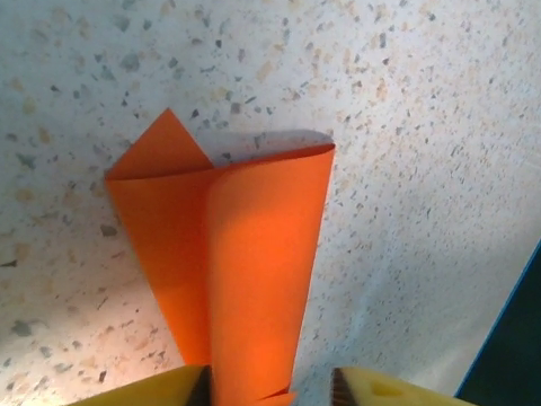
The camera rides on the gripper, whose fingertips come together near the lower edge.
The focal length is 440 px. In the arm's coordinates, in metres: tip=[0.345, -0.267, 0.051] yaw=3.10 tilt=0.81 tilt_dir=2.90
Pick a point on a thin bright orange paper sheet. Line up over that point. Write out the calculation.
Thin bright orange paper sheet: at (224, 238)
Where the gripper would land: (171, 300)
Error right in the picture ≈ 0.018 m
Error up in the picture ≈ 0.011 m
Picture right, in the arm's axes = (cos(yaw), sin(yaw)) = (cos(3.10), sin(3.10)) = (-0.999, 0.042)
Picture up, in the arm's axes = (-sin(yaw), cos(yaw)) = (-0.042, -0.999)
Move = error right × picture right + error up × picture up = 0.018 × (-0.999, 0.042) + 0.011 × (-0.042, -0.999) = (-0.018, -0.010) m
Target = tip + move = (0.345, -0.267) + (-0.018, -0.010) = (0.327, -0.277) m
Length of the move = √((-0.018)² + (-0.010)²) = 0.021 m
Lined up to begin with (within 0.02 m)? 0.021 ≥ 0.02, so no
